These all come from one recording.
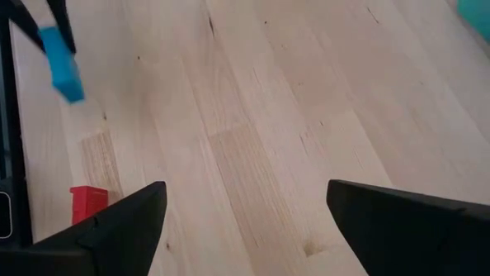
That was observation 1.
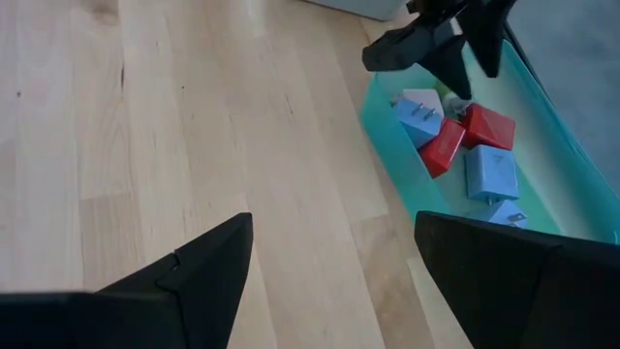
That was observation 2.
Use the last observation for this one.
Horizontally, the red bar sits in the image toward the right.
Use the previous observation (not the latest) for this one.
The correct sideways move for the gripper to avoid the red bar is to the right.
